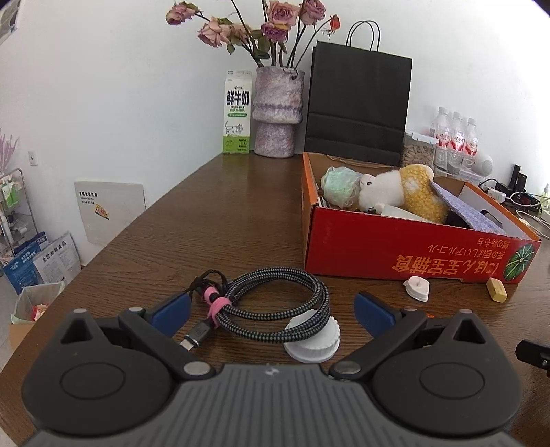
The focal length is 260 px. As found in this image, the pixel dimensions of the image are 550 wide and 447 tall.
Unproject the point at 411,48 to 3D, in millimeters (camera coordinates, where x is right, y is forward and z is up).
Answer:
(409, 531, 534)

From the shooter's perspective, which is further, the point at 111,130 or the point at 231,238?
the point at 111,130

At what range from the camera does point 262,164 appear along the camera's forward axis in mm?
591

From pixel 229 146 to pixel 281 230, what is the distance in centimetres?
43.0

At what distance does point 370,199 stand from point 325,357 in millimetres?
241

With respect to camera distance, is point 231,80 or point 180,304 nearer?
point 180,304

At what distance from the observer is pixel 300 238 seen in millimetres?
305

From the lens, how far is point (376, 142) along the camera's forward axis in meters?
0.590

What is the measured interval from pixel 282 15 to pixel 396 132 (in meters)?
0.395

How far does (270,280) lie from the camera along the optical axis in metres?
0.227

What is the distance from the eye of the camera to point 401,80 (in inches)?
19.78

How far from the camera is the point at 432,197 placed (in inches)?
11.69

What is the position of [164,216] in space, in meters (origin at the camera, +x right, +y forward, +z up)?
(-0.150, 0.332, 0.018)

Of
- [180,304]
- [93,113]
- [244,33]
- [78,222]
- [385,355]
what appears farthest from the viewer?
[78,222]

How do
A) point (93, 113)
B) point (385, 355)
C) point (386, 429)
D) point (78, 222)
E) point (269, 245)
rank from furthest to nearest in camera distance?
point (78, 222)
point (93, 113)
point (269, 245)
point (385, 355)
point (386, 429)

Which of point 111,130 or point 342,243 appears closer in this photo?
point 342,243

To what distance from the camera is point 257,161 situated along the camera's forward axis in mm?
604

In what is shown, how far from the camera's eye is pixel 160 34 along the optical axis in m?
0.594

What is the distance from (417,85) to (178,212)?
2.398 feet

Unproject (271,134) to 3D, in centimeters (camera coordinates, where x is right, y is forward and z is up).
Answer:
(-0.4, 63.0, 24.6)

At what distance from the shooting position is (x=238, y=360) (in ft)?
0.519

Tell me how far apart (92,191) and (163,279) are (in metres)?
0.980

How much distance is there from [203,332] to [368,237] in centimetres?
15.3
